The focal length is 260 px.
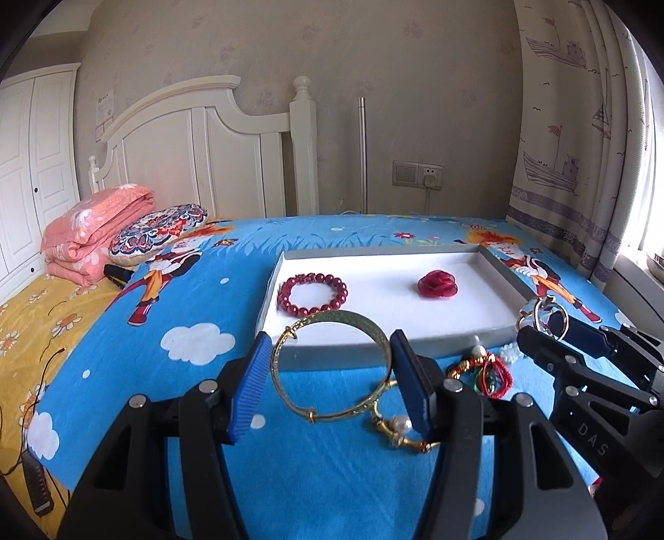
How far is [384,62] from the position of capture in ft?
2.07

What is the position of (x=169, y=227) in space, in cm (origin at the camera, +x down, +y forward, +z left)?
(-13.1, 62.2, 46.3)

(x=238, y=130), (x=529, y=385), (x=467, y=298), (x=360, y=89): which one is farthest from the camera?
(x=238, y=130)

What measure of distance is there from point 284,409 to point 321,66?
0.96 meters

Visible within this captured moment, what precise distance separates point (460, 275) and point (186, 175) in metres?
1.08

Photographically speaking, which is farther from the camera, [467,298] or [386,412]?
[467,298]

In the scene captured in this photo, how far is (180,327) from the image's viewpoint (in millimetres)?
246

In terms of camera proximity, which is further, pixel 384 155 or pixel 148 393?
pixel 384 155

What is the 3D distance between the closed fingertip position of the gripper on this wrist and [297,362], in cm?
7.6

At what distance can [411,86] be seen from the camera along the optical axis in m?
0.66

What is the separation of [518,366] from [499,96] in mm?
906

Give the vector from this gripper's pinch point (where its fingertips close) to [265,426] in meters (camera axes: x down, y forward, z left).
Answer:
(0.074, 0.024, 0.046)

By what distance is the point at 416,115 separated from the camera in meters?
0.70

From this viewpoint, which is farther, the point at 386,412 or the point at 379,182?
the point at 379,182

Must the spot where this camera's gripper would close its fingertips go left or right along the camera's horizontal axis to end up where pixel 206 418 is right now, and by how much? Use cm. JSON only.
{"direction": "left", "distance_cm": 3.3}

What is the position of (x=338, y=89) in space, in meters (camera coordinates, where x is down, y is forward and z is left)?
(-0.626, 0.709, -0.026)

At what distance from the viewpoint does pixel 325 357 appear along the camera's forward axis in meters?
0.19

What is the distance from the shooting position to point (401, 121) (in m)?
0.72

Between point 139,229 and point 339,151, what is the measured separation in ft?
2.33

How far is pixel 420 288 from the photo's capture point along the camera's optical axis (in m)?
0.28

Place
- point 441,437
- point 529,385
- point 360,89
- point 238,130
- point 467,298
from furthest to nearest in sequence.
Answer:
point 238,130, point 360,89, point 467,298, point 529,385, point 441,437

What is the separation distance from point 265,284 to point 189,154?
908mm

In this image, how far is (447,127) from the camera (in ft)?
2.29

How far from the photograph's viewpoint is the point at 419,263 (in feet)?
1.10

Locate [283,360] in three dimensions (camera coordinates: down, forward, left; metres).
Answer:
(0.069, 0.192, 0.038)

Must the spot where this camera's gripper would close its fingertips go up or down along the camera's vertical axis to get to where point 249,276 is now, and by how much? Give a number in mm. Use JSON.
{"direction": "up", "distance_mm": 30}

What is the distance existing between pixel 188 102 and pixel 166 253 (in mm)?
794
